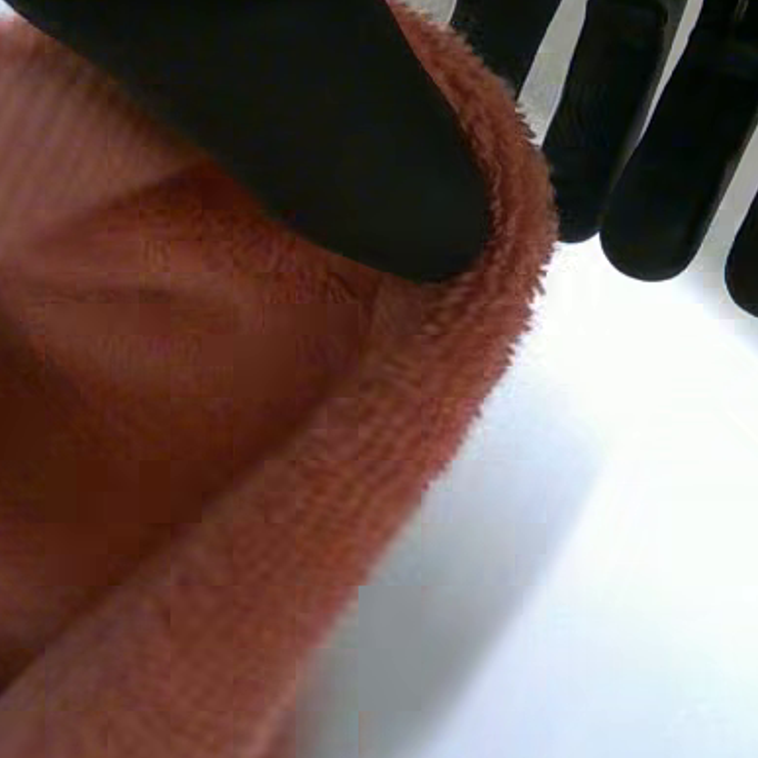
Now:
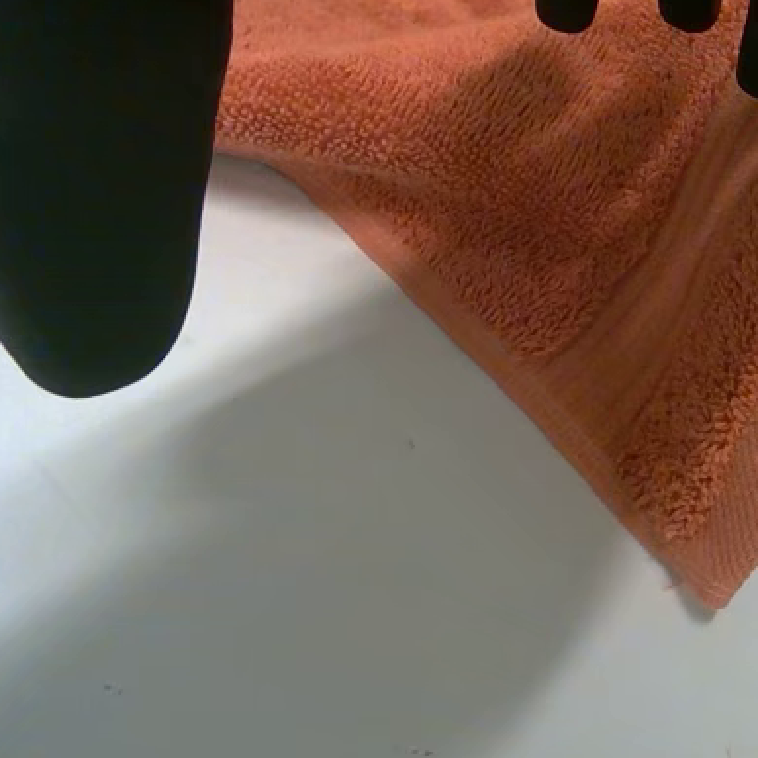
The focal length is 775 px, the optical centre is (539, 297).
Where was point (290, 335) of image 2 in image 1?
out of view
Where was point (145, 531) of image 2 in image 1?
out of view
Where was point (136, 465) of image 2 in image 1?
out of view
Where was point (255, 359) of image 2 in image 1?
out of view
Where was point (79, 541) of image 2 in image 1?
out of view
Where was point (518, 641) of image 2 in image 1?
out of view
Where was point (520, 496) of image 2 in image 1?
out of view
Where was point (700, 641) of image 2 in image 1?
out of view
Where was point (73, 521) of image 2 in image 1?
out of view
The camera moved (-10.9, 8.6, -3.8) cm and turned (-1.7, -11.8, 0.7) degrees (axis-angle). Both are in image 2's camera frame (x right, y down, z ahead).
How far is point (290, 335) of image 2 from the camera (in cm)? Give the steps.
Same point in image 1: out of view, so can't triangulate
Estimated depth ≈ 17.2 cm
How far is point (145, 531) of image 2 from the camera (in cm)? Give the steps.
Same point in image 1: out of view, so can't triangulate
Estimated depth ≈ 13.6 cm
